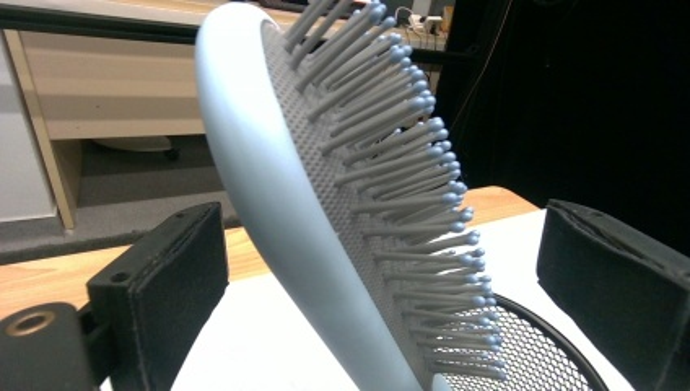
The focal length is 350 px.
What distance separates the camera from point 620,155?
1.05 metres

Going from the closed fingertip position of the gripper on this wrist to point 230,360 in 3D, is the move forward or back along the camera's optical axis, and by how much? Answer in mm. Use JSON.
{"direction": "forward", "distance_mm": 110}

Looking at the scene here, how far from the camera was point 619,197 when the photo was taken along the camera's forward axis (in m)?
1.07

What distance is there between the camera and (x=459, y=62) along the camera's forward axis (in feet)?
3.99

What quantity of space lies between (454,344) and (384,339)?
0.01 m

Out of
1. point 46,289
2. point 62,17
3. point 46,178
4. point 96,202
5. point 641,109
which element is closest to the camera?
point 46,289

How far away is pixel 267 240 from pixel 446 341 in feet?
0.14

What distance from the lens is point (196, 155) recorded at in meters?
1.75

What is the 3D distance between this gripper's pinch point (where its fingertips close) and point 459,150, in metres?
1.35

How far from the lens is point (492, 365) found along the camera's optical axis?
0.08 meters

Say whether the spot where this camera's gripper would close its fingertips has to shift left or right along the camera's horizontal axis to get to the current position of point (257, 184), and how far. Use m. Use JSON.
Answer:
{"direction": "left", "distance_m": 0.023}

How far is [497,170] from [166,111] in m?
1.27

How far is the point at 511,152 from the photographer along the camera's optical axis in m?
1.41

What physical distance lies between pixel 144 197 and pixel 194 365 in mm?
1367

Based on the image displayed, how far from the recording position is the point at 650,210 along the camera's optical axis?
1003 mm

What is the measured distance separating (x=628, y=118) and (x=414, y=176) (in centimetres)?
126.8

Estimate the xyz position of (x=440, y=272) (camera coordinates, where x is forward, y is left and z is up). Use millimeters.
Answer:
(69, -19, -15)

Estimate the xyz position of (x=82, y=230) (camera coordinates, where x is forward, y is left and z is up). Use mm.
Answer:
(1179, 887, -118)

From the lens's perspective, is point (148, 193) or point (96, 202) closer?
point (96, 202)

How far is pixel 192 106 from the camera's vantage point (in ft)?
3.90

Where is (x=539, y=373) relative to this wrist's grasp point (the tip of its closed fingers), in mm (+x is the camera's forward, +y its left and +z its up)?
(42, -76, -72)

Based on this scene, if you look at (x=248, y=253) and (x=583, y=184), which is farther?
(x=583, y=184)

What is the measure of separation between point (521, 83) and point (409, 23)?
1.859ft

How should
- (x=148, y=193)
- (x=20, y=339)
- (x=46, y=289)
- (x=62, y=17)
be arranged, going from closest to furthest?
(x=20, y=339) < (x=46, y=289) < (x=62, y=17) < (x=148, y=193)

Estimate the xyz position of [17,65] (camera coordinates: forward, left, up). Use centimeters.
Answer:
(91.7, 85.7, 33.7)

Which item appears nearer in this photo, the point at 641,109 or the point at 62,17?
the point at 62,17

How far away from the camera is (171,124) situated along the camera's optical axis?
118.9cm
